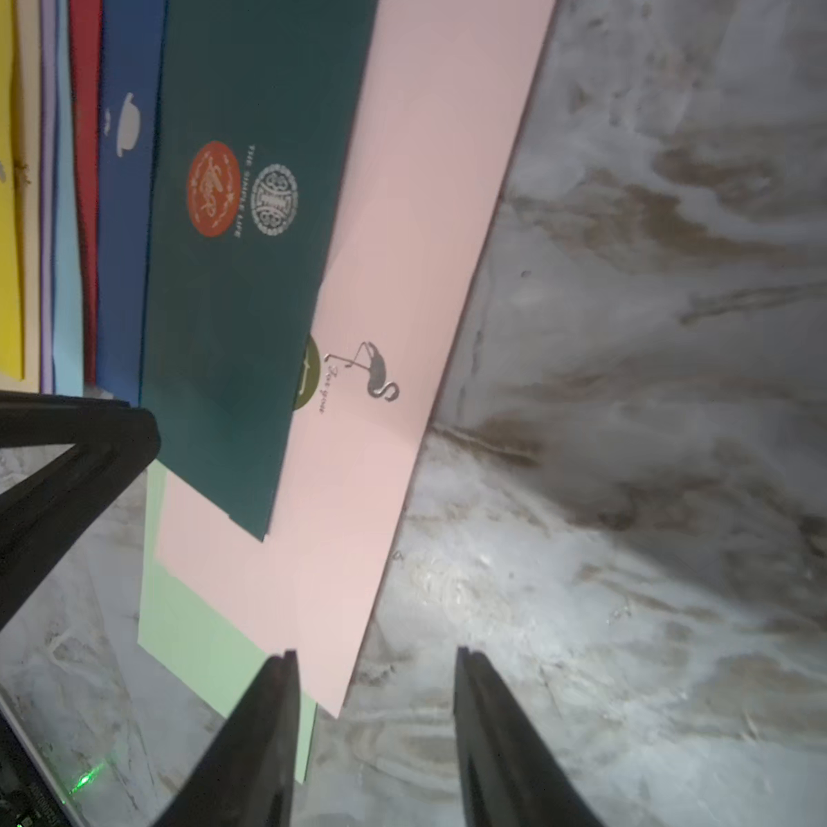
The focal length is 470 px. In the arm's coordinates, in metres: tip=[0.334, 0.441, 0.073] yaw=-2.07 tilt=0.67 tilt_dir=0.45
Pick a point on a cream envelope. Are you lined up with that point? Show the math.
Cream envelope: at (453, 53)
Going straight down, the gripper lands at: (473, 582)
Offset right in the image ≈ -0.007 m
Offset up in the image ≈ 0.136 m
Image right, in the arm's axes = (cos(yaw), sin(yaw)) = (cos(-2.07), sin(-2.07)) = (-0.479, -0.878)
Image up, in the arm's axes = (-sin(yaw), cos(yaw)) = (0.878, -0.479)
Move = offset right · image right + offset up · image up = -0.007 · (-0.479, -0.878) + 0.136 · (0.878, -0.479) = (0.123, -0.059) m
Target = tip + move = (0.334, 0.441) + (0.123, -0.059) = (0.457, 0.382) m
Distance to move = √(0.123² + (-0.059)²) = 0.136 m
Lined up (within 0.02 m)? 0.136 ≥ 0.02, so no
